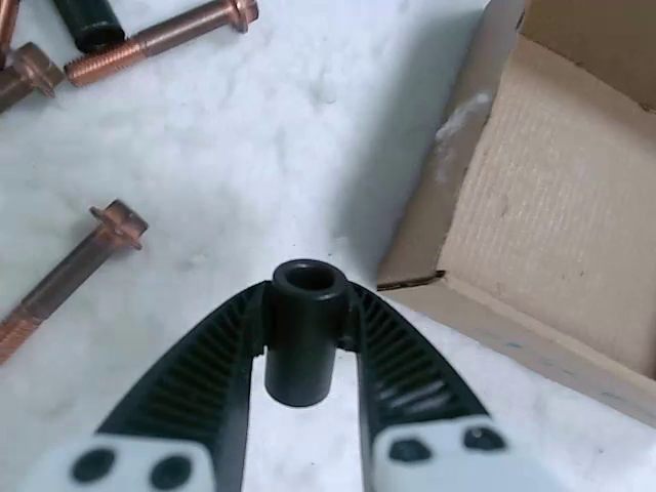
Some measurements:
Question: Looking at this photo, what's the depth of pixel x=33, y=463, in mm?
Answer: 142 mm

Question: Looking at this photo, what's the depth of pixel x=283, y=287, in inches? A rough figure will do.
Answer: 5 in

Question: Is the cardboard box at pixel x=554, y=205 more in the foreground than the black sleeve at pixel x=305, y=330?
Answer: No

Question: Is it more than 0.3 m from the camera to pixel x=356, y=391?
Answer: No

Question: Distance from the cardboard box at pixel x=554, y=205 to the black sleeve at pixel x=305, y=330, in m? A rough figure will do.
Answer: 0.14 m

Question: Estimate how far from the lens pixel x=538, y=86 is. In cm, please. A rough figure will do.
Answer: 21 cm

